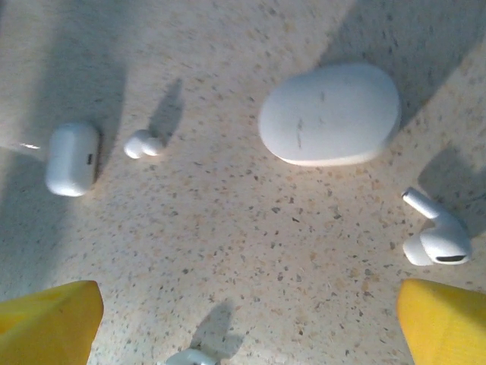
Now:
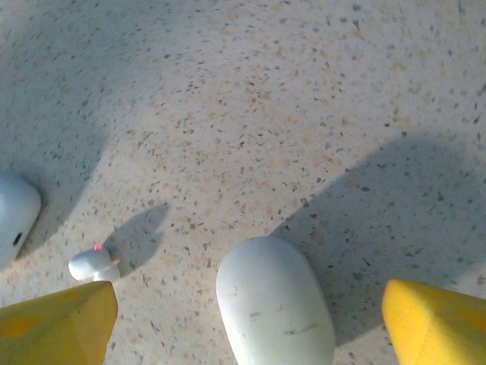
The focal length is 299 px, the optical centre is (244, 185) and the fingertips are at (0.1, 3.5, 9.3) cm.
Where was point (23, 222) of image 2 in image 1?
[89, 145]
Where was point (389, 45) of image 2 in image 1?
out of view
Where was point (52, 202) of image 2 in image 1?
[106, 130]
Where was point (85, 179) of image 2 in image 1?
[121, 101]
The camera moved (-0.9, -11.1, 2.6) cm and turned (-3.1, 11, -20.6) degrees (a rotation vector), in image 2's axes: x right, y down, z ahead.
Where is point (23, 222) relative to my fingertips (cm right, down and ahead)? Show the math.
Same point in image 1: (89, 145)
Lens distortion: small
Without the rotation = (89, 145) rotated by (3.1, -11, 20.6) degrees = (37, 52)
Shift in y = 52 - 222 = -170 px
Pixels from centre = 52 - 185 = -133 px
Depth = (focal length · move down - pixels from centre · move ahead) / shift = (299 · (-11.1) - (-133) · 2.6) / (-170) = (-3318.9 - (-345.8)) / (-170) = -2973.1 / (-170) = 17.5 cm
Right of the camera ≈ -13.1 cm
Down from the camera ≈ 2.2 cm
Offset = (right, down, depth) - fingertips = (-13.1, 2.2, 17.5) - (0.1, 3.5, 9.3) = (-13.2, -1.3, 8.2) cm
Between the fingers? no
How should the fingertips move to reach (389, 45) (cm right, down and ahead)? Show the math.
Same point in image 1: out of view, so can't triangulate
Depth by eye ≈ 14.6 cm
Right of the camera ≈ 7.2 cm
Down from the camera ≈ -7.0 cm
Offset = (right, down, depth) - fingertips = (7.2, -7.0, 14.6) - (0.1, 3.5, 9.3) = (7.1, -10.5, 5.3) cm
Between the fingers? no
